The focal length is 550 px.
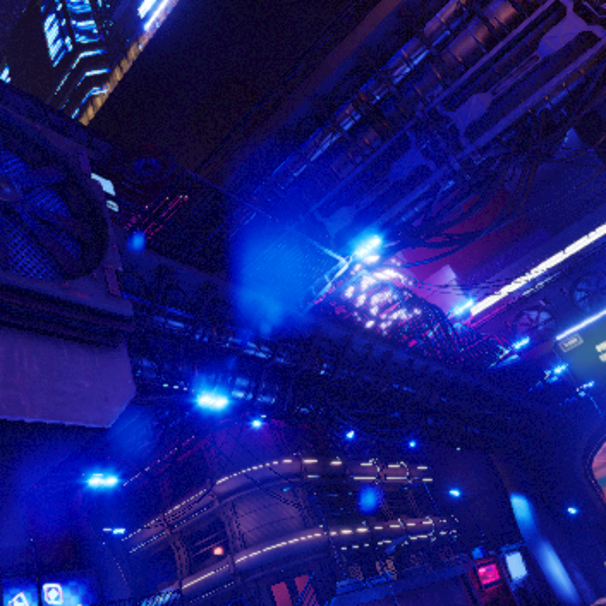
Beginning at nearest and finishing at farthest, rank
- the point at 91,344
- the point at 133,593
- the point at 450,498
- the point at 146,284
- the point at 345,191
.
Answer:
the point at 91,344
the point at 146,284
the point at 345,191
the point at 133,593
the point at 450,498

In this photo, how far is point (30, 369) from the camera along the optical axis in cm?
762

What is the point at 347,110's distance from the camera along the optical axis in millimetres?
19310

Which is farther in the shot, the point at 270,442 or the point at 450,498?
the point at 450,498

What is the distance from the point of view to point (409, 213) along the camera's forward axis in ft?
62.0

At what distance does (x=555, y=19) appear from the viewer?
17194mm

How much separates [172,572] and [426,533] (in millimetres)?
19777

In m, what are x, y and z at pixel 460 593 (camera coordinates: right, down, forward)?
(8.42, 15.85, 29.74)

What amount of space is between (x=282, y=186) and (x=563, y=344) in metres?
36.1

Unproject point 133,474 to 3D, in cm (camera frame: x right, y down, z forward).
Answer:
(-1173, 1183, 3559)

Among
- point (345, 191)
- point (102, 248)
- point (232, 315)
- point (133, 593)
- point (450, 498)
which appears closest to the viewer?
point (102, 248)

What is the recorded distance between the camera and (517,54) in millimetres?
17618

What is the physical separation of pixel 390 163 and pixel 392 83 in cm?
245

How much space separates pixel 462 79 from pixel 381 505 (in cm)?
3160

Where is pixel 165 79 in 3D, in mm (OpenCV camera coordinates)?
(-18627, -29189, 73957)

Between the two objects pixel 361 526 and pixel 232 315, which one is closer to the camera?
pixel 232 315

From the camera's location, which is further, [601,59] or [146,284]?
[601,59]

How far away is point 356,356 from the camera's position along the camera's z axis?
20792mm

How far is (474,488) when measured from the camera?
4738 centimetres

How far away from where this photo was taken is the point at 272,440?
35.3 meters

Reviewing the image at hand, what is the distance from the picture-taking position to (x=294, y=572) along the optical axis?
1215 inches

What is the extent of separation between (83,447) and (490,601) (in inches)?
1004

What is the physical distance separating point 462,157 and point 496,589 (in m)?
27.7
